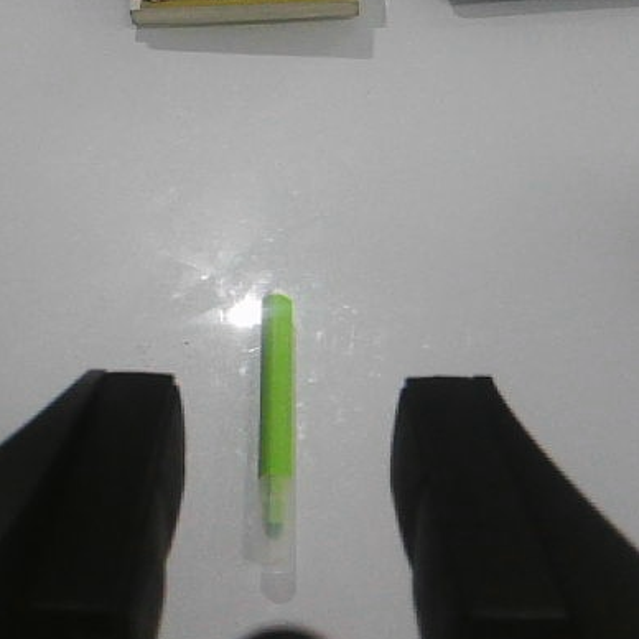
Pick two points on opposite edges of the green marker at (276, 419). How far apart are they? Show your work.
Real size ≈ 12.5 cm
Endpoints: (276, 293), (276, 560)
Size in the image = 560 - 293 = 267 px
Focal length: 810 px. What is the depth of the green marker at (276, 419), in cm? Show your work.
Depth = focal length × real size / size in the image = 810 × 12.5 / 267 = 37.9 cm
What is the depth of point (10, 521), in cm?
7.7
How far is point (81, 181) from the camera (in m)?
0.476
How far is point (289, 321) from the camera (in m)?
0.402
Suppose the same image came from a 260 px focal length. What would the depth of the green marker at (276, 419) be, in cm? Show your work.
Depth = focal length × real size / size in the image = 260 × 12.5 / 267 = 12.2 cm
